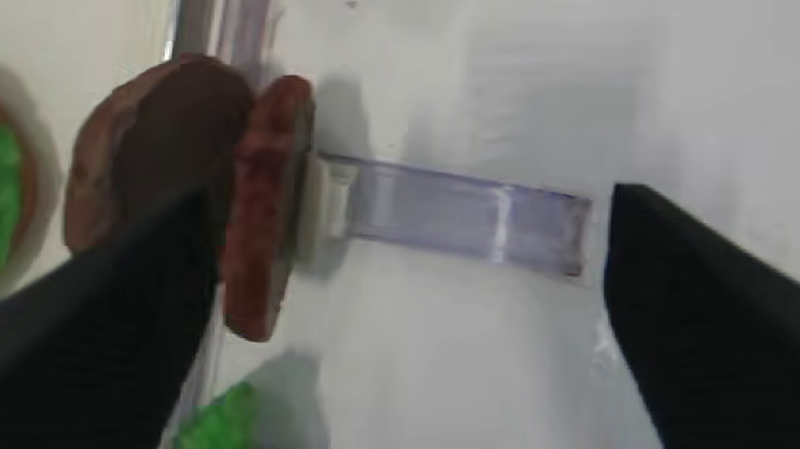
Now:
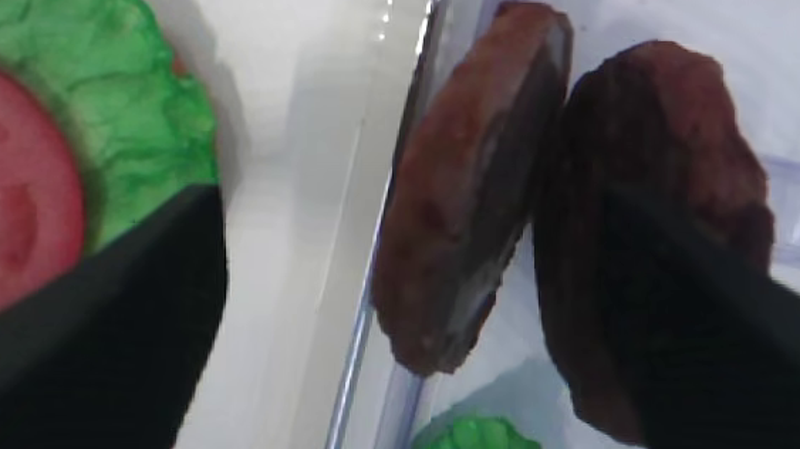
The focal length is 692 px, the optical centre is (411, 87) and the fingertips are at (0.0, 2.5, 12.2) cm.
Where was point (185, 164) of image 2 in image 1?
out of view
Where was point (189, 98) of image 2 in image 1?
[1, 140]
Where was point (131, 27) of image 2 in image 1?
out of view
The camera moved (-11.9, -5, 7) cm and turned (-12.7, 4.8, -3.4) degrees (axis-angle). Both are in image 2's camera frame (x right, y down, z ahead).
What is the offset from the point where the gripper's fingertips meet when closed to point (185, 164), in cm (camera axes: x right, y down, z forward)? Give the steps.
In image 1: out of view, so can't triangulate
Depth by eye ≈ 18.0 cm
Right of the camera = (x - centre x) * depth / focal length = (185 - 411) * 18.0 / 692 = -5.9 cm
Down from the camera = (y - centre y) * depth / focal length = (164 - 87) * 18.0 / 692 = 2.0 cm
Offset = (right, down, depth) - fingertips = (-5.9, 2.0, 18.0) - (0.0, 2.5, 12.2) = (-5.9, -0.5, 5.8) cm
Is that point where the fingertips would close? no
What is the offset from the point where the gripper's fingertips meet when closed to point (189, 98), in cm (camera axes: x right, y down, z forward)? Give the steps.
In image 1: (1, 140)
Lens distortion: small
With the camera's turn undone = (1, 140) rotated by (12.7, -4.8, 3.4) degrees = (-85, -44)
Parallax in x = -85 - 189 = -274 px
Pixels from centre = -85 - 411 = -496 px
Depth = (focal length * move right - pixels from centre * move ahead) / parallax = (692 * (-11.9) - (-496) * 7) / (-274) = (-8234.8 - (-3472)) / (-274) = -4762.8 / (-274) = 17.4 cm
Right of the camera = (x - centre x) * depth / focal length = (189 - 411) * 17.4 / 692 = -5.6 cm
Down from the camera = (y - centre y) * depth / focal length = (98 - 87) * 17.4 / 692 = 0.3 cm
Offset = (right, down, depth) - fingertips = (-5.6, 0.3, 17.4) - (0.0, 2.5, 12.2) = (-5.6, -2.2, 5.2) cm
Is that point where the fingertips would close? no
